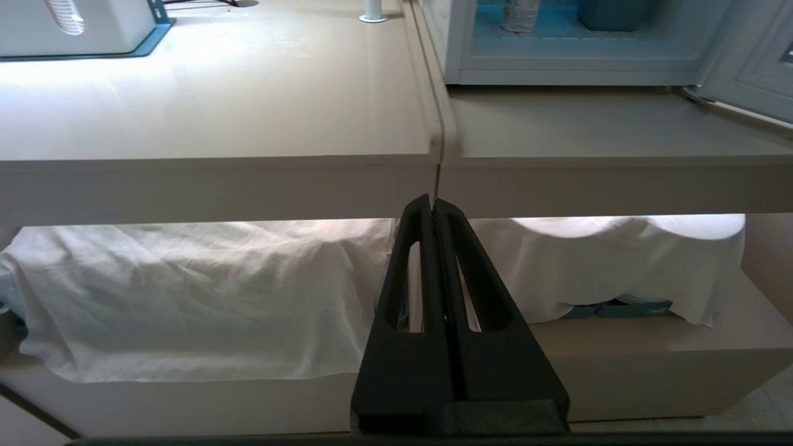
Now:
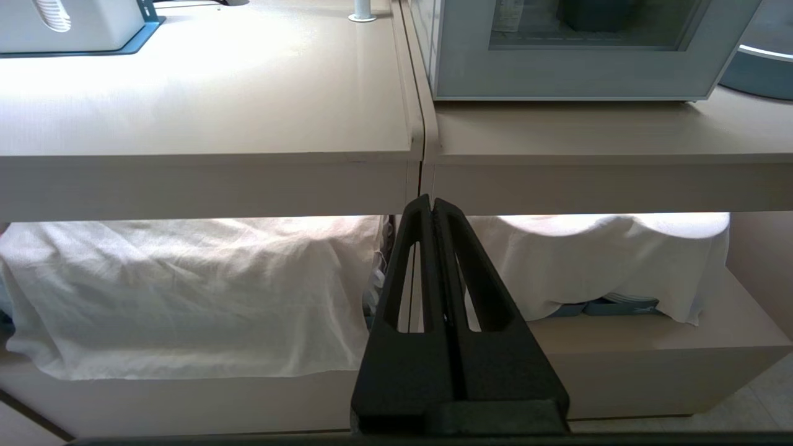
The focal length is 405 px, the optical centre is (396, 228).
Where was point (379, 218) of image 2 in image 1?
[391, 220]
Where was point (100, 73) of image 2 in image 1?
[114, 76]
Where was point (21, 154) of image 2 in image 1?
[39, 159]
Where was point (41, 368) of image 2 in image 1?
[54, 371]
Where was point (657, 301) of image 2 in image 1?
[670, 302]
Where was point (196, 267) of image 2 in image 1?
[208, 269]
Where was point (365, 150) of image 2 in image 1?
[383, 153]
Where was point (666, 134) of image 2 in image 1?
[687, 135]
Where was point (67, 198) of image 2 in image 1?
[83, 202]
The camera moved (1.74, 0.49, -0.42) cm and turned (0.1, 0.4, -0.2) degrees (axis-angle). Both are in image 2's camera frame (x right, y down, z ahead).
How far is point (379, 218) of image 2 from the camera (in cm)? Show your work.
Same point in image 1: (391, 220)
Lens distortion: small
With the camera's turn undone = (391, 220) rotated by (-0.1, -0.4, 0.2) degrees = (388, 221)
Parallax in x = 388 − 379 = 9 px, too small to triangulate
Depth ≈ 77.8 cm
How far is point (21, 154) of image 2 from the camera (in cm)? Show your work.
Same point in image 1: (39, 159)
Lens distortion: small
With the camera's turn undone = (39, 159) rotated by (-0.1, -0.4, 0.2) degrees = (34, 158)
Parallax in x = 34 − 21 = 13 px
Pixels from centre = 34 − 396 = -362 px
Depth = (focal length × move right − pixels from centre × move ahead) ÷ parallax = (405 × 1.74 − (-362) × (-0.42)) ÷ 13 = (704.7 − 152.04) ÷ 13 = 552.66 ÷ 13 = 42.5 cm
